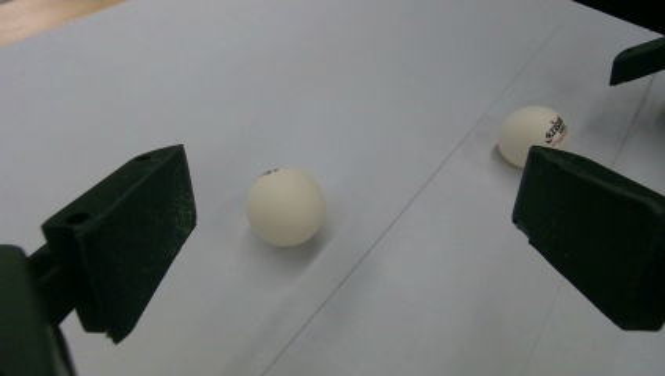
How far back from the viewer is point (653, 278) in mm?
61

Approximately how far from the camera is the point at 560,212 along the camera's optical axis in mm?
78

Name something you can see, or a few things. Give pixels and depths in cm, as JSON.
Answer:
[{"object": "printed ball", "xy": [534, 135], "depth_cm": 20.4}, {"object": "plain ball", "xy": [286, 207], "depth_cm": 16.0}]

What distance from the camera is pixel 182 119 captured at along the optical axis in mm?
226

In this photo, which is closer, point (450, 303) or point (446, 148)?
point (450, 303)

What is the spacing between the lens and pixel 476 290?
0.18 metres

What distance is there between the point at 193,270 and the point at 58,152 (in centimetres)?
11.9

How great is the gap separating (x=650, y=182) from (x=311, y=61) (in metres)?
0.26

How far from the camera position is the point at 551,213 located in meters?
0.08

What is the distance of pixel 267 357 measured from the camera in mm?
152

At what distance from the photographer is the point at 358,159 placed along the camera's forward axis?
0.22 meters

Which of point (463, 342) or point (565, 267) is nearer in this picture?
point (565, 267)

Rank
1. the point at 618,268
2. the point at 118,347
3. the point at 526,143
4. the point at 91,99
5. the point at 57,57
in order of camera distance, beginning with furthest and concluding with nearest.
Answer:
the point at 57,57
the point at 91,99
the point at 526,143
the point at 118,347
the point at 618,268

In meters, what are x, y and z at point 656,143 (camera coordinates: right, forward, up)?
(0.249, 0.260, 0.035)

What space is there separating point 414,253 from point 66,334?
171 millimetres

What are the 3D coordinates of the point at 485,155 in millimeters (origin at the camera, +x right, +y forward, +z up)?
(106, 236, 23)

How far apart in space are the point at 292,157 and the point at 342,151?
1.31 inches

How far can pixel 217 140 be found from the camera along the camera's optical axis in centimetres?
21.9
